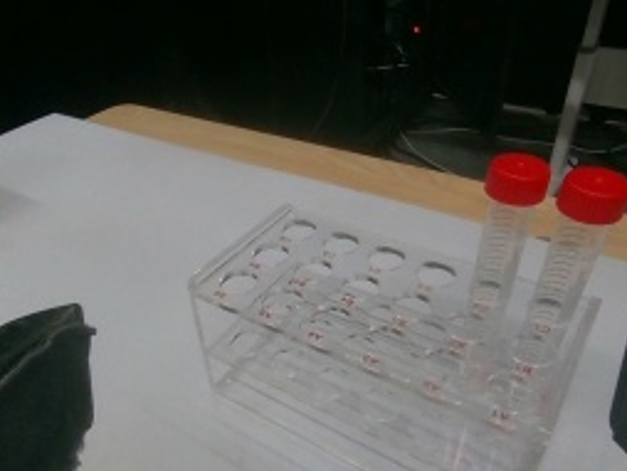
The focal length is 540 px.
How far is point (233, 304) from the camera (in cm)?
22.9
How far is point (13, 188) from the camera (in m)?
0.477
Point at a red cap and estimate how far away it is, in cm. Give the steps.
Pixel: (519, 171)
Edge pixels: (487, 173), (545, 184)
Size in pixels = √((545 - 487)² + (184 - 173)²) = 59 px
Physical size ≈ 2.0 cm
Depth = focal length × physical size / size in pixels = 540 × 2.0 / 59 = 18.3 cm
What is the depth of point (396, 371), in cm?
19.7
